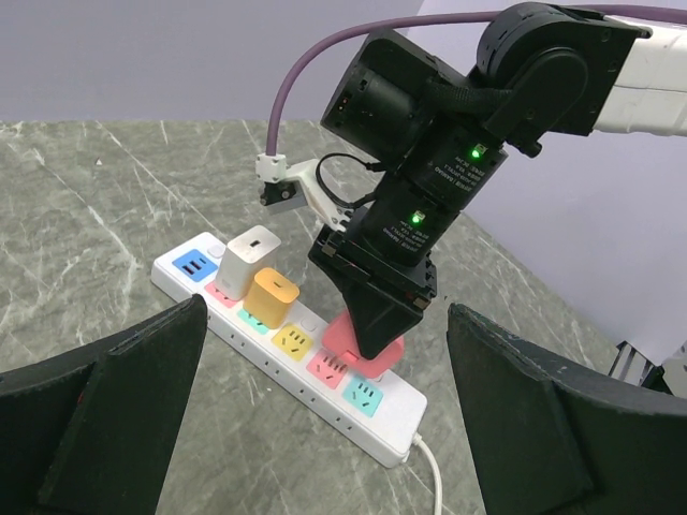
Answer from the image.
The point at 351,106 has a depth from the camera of 253mm.
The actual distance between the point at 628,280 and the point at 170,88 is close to 809mm.
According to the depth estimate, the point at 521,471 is 88mm from the camera.
